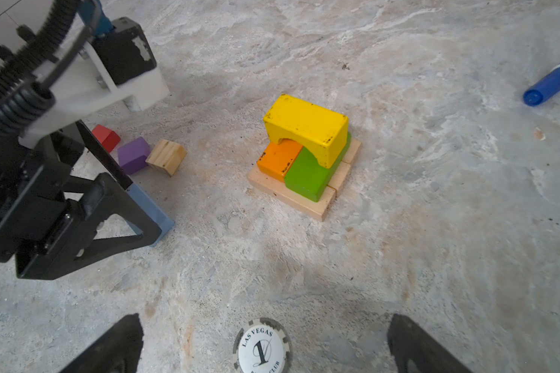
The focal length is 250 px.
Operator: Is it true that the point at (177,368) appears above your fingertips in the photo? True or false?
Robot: False
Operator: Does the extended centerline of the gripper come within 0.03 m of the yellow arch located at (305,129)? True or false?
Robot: False
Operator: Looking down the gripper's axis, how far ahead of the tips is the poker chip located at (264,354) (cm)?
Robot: 4.4
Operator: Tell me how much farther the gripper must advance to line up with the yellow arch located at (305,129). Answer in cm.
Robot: 11.9
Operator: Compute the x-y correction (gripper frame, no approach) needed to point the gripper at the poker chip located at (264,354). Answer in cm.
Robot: 0.3 to the right, 8.7 down
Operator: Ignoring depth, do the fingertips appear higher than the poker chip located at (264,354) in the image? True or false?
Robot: True
